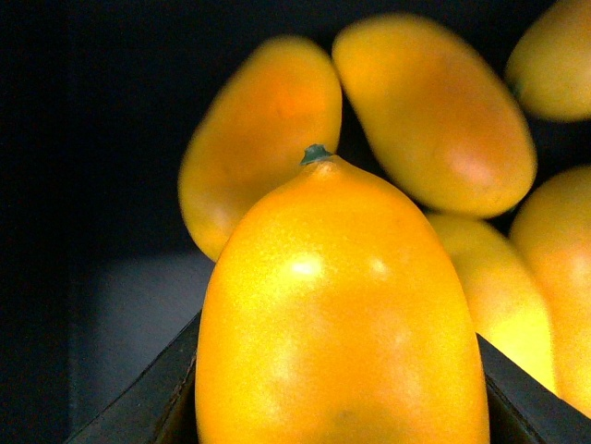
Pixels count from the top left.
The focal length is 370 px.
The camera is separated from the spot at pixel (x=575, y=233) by 13.7cm.
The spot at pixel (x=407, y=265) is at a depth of 6.5cm.
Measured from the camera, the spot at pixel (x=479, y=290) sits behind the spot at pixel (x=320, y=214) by 6.8cm.
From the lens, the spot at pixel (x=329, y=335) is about 5.9cm away.
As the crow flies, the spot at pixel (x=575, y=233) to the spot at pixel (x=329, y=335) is 12.8cm.
